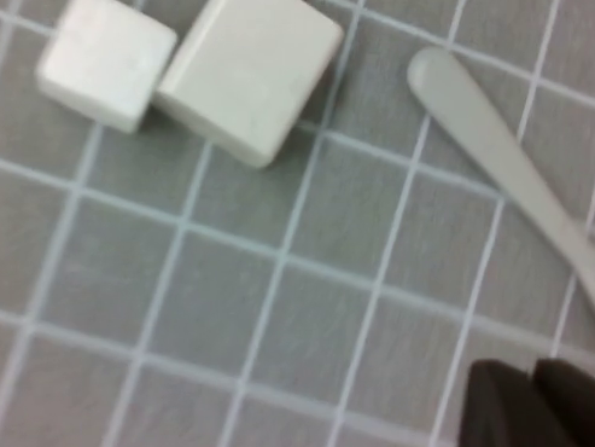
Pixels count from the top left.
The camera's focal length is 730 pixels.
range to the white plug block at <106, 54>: 9.3in.
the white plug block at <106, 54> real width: 1.4in.
